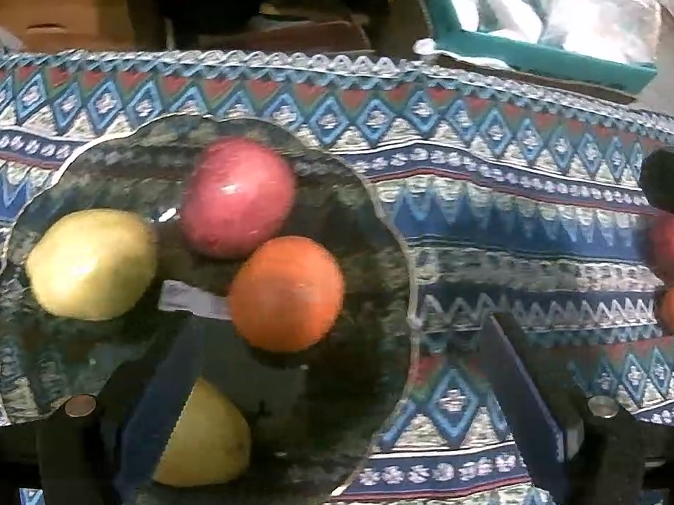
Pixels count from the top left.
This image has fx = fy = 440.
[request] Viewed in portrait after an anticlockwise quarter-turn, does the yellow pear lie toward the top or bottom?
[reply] bottom
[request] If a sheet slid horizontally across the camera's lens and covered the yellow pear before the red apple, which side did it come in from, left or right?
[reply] left
